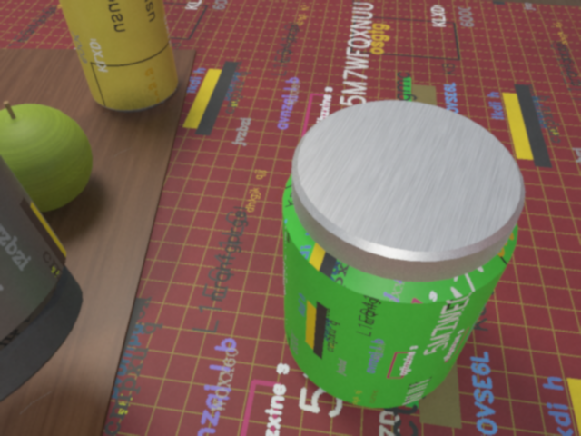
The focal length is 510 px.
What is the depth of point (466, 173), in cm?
17.4
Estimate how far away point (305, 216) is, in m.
0.169
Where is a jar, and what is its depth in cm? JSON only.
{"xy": [393, 246], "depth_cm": 15.3}
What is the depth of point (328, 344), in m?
0.201
